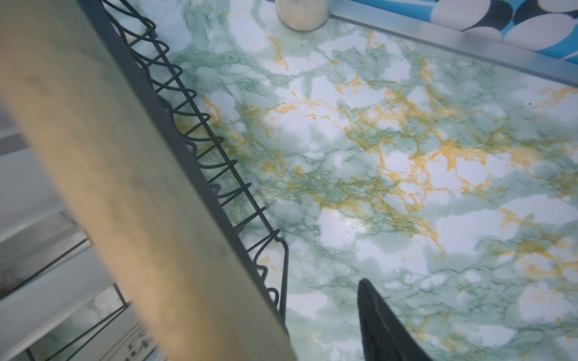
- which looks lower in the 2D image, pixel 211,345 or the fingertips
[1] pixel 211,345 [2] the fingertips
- 1
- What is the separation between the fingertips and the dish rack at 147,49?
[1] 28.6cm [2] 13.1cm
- 1
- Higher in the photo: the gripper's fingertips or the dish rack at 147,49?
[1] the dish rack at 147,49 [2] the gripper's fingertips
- 1
